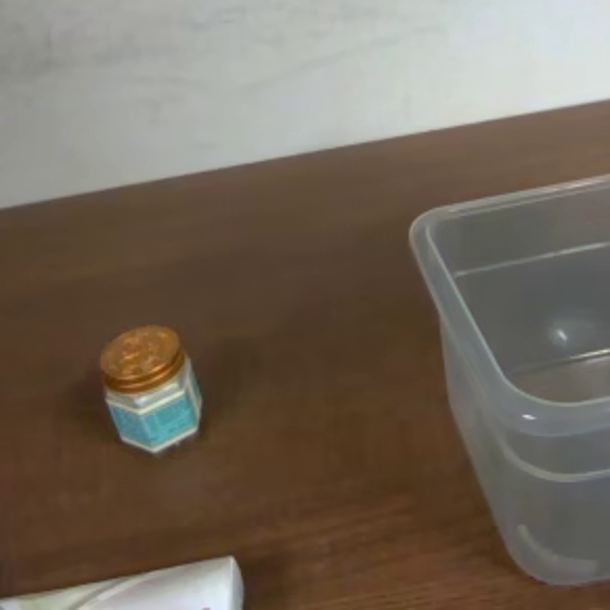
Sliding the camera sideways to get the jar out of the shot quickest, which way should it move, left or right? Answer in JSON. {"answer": "right"}
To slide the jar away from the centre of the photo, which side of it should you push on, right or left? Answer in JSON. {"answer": "right"}
